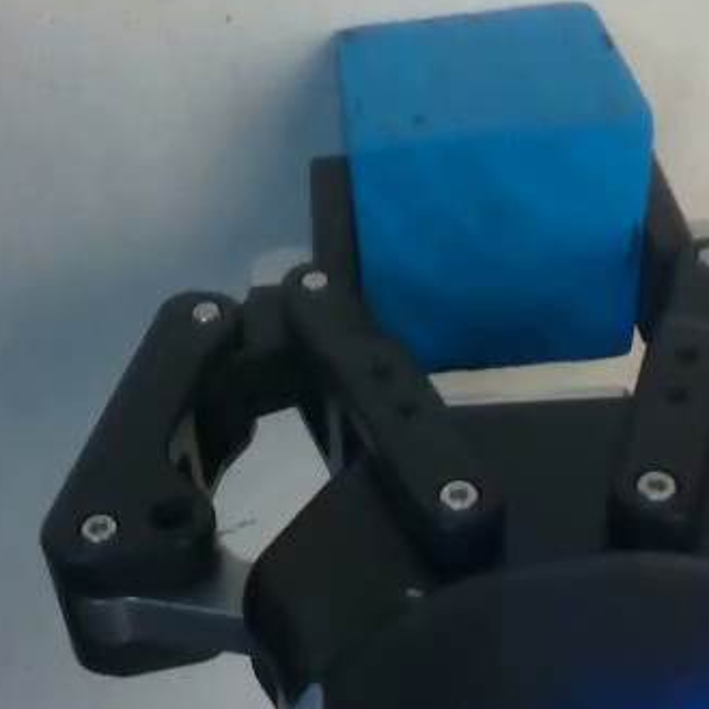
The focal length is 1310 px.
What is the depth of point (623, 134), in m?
0.207
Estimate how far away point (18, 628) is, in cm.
35.3
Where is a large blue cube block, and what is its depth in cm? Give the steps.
Pixel: (498, 128)
Endpoints: (354, 206), (650, 172)
Size in the image = √((650 − 354)² + (206 − 172)²) = 298 px
True size ≈ 4.7 cm
Distance from the camera = focal length × true size / size in the image = 1310 × 4.7 / 298 = 20.7 cm
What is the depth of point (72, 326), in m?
0.295
